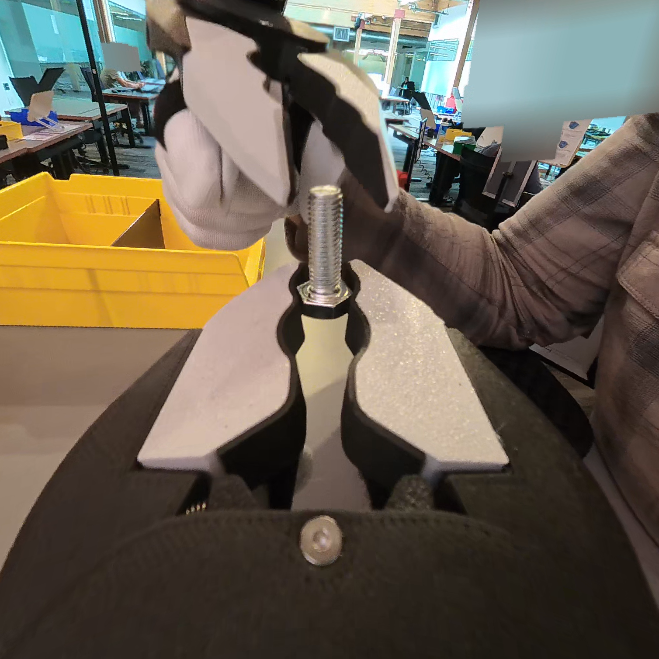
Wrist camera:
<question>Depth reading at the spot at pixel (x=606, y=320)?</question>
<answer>The spot at pixel (x=606, y=320) sits about 29.7 cm away.</answer>
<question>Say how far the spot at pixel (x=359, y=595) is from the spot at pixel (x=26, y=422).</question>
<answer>About 33.7 cm.</answer>
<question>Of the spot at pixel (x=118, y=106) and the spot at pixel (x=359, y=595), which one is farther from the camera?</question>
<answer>The spot at pixel (x=118, y=106), it's more distant.</answer>
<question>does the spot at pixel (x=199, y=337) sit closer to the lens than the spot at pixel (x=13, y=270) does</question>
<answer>yes</answer>
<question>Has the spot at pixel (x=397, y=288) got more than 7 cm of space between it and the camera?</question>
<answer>yes</answer>
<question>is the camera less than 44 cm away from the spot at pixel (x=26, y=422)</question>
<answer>yes</answer>
